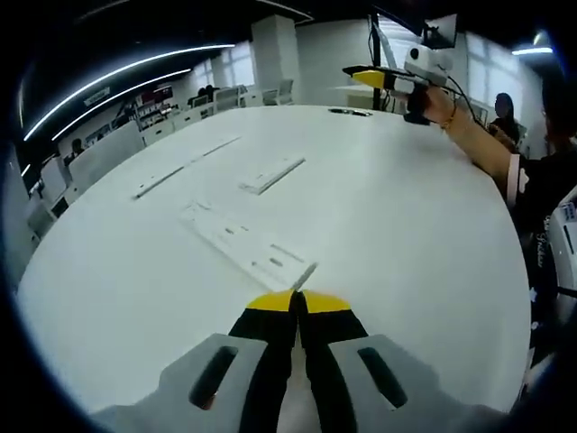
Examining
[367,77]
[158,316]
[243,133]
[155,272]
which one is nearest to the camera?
[158,316]

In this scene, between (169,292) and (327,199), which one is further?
(327,199)

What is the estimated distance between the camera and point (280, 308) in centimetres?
8.9

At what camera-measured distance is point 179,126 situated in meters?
2.13

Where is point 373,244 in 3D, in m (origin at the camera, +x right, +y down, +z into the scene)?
(0.075, 0.032, 0.170)

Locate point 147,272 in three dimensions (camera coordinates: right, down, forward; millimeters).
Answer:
(-174, 71, 164)

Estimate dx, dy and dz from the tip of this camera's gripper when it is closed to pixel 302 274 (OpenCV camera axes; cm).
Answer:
(0.8, 0.2, 3.0)

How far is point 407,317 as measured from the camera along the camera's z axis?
0.359 ft

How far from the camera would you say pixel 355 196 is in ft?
0.76

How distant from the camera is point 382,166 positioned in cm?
28.4

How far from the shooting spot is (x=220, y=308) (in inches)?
5.33

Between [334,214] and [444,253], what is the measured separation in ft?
0.43

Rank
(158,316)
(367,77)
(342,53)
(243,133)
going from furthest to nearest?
(342,53), (243,133), (367,77), (158,316)

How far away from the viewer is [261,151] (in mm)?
376

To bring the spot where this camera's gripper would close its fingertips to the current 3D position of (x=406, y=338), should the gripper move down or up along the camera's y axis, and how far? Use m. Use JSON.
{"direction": "down", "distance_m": 0.041}

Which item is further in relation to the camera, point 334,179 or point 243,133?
point 243,133

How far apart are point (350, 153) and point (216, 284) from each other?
299 millimetres

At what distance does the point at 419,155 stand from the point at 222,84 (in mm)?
6285

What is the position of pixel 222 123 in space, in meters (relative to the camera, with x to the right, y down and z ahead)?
(-0.320, -0.387, 0.721)

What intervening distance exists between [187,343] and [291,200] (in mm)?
195

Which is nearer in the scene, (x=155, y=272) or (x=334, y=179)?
(x=155, y=272)

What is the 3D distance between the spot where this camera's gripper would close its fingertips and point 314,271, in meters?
0.04

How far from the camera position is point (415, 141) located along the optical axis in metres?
0.37

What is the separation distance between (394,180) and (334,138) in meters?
0.20

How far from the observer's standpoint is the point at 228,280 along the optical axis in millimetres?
156

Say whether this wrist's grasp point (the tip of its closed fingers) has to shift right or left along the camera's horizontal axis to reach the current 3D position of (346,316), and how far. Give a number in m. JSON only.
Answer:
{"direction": "right", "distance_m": 0.027}

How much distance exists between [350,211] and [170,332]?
223mm
